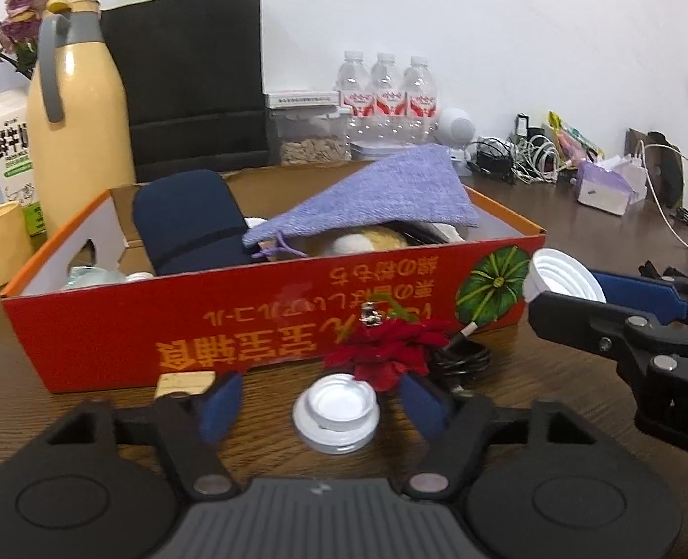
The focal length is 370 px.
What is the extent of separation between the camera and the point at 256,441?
0.159m

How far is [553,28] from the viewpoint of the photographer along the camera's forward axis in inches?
24.56

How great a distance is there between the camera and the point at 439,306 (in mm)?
209

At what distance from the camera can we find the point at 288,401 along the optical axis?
0.182 metres

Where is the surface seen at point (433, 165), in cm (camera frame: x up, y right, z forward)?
(7.9, 6.3, 24.4)

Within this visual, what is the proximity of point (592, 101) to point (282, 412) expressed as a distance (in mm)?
1052

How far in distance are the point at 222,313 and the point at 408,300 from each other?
0.320 feet

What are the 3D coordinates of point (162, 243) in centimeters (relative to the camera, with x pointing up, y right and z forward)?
(2.2, -11.1, 20.6)

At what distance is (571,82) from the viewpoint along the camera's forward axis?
700 mm

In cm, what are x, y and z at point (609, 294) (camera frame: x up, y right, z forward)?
(-0.7, 13.1, 14.7)

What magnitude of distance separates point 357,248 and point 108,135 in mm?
345

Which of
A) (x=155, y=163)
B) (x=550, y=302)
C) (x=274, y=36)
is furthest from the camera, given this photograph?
(x=274, y=36)

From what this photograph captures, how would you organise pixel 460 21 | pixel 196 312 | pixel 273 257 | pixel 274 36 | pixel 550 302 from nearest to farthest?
pixel 550 302, pixel 196 312, pixel 273 257, pixel 274 36, pixel 460 21

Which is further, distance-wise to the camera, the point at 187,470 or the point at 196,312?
the point at 196,312

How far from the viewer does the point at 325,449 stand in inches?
6.03

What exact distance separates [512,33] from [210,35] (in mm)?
625

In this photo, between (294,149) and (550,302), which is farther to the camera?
(294,149)

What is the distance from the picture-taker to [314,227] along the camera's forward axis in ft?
0.680

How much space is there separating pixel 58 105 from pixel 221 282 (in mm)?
321

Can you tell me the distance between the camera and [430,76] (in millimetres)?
594

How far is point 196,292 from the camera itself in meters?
0.160

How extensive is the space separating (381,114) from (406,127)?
53 mm

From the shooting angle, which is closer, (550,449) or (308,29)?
(550,449)
